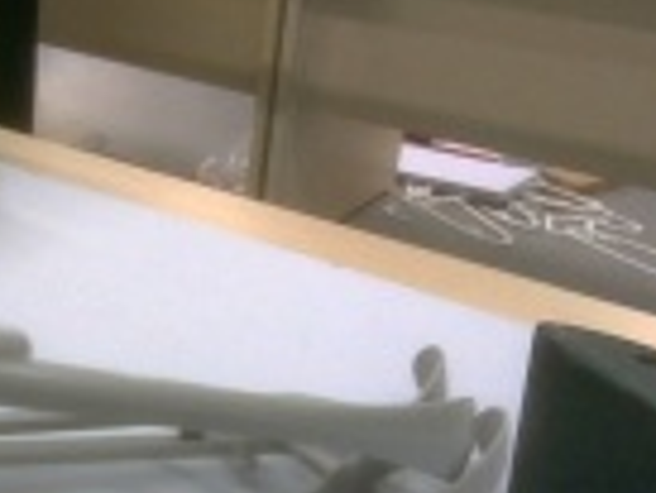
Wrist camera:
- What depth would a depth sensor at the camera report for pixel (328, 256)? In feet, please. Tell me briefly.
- Its depth is about 1.9ft.
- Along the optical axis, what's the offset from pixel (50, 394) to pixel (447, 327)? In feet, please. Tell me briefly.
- About 0.8ft.
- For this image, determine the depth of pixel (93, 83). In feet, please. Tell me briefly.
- Approximately 7.4ft.
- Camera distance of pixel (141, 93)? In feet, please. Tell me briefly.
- Depth: 7.3ft.
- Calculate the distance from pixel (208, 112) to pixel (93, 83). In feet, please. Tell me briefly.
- About 0.9ft, straight-line.
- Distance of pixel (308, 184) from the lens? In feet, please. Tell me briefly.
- About 6.5ft.
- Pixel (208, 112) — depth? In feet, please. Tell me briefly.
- Somewhere near 7.1ft.
